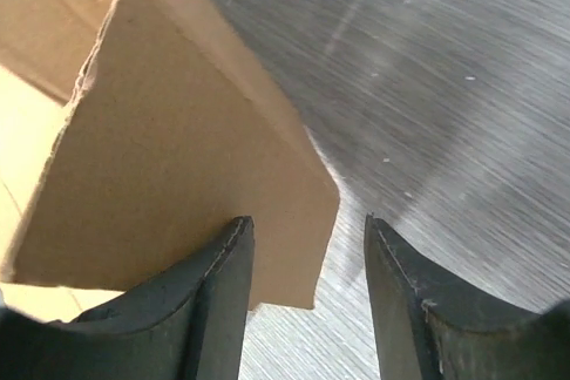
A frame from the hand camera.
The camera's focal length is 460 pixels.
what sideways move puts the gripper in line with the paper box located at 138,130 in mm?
37 mm left
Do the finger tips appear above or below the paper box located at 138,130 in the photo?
below
